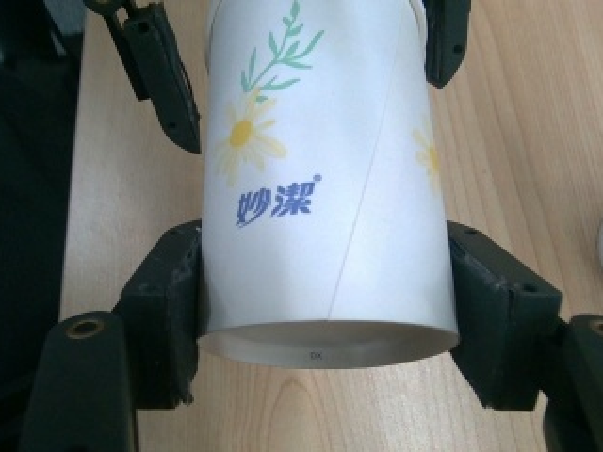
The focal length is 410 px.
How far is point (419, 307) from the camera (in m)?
0.071
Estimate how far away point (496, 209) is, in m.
0.201
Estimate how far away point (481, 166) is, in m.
0.208
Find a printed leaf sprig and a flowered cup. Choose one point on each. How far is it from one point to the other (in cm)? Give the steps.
Printed leaf sprig: pixel (283, 46), depth ≈ 7.8 cm
Flowered cup: pixel (328, 290), depth ≈ 6.7 cm
Gap across the image ≈ 4.5 cm
Depth gap = 7.8 − 6.7 = 1.1 cm
Straight-line distance = √(gap across the image² + depth gap²) = √(4.5² + 1.1²) = 4.6 cm
